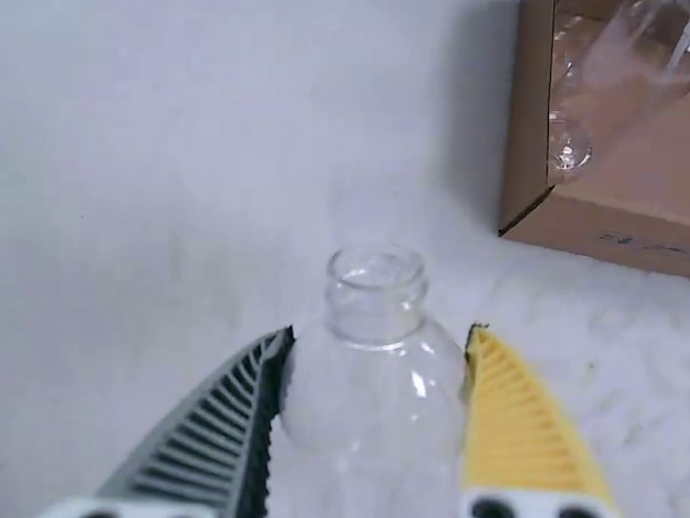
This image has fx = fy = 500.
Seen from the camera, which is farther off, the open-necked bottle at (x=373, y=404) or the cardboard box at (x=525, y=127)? cardboard box
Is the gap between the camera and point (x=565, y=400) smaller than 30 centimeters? Yes.
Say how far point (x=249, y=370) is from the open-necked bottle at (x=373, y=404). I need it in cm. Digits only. 2.8
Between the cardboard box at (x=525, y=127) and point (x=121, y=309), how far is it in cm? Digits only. 20.2
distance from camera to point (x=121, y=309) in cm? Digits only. 21.9
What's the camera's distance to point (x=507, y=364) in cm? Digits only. 11.1
